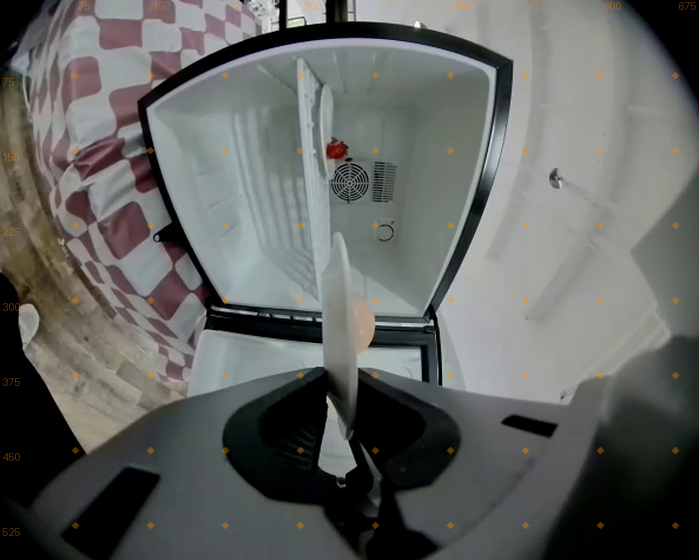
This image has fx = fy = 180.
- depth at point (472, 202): 18 cm
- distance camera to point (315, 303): 33 cm
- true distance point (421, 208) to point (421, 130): 15 cm
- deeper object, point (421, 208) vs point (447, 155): point (421, 208)
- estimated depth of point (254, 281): 37 cm
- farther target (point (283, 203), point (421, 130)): point (283, 203)
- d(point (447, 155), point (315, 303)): 32 cm
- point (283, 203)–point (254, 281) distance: 20 cm
